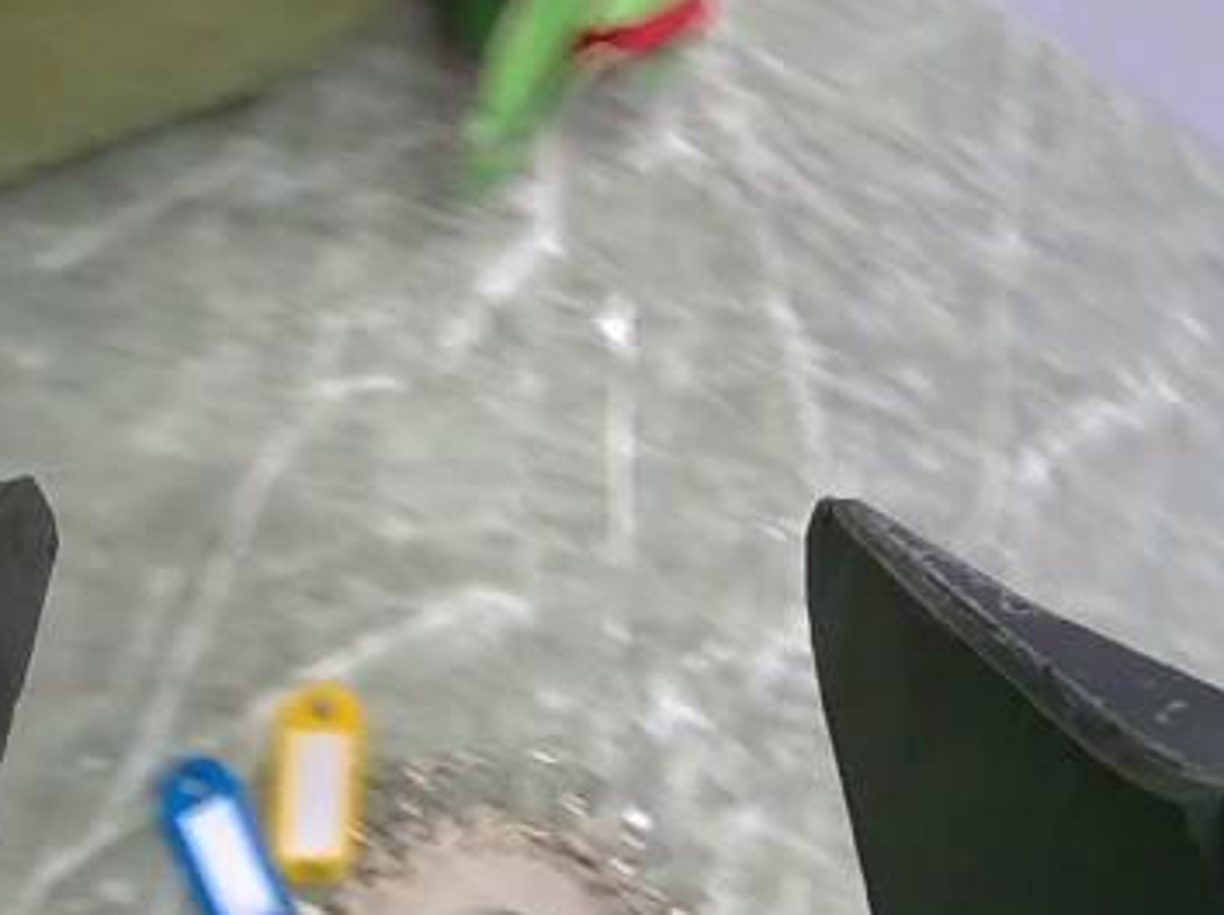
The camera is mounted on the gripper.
Query: How long is the yellow-tagged key located at (320,729) in reality (cm)?
Result: I'd put the yellow-tagged key located at (320,729) at 4.9 cm.
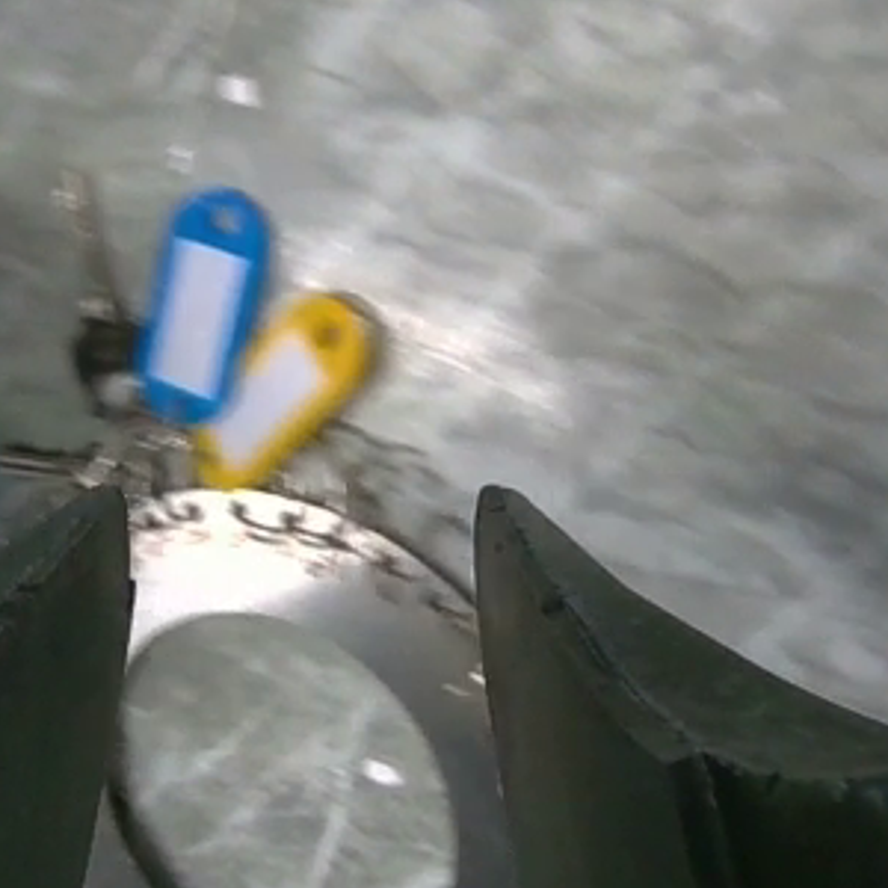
Query: How long is the blue tag located at (214,256) in reality (cm)?
Result: I'd put the blue tag located at (214,256) at 4.8 cm.
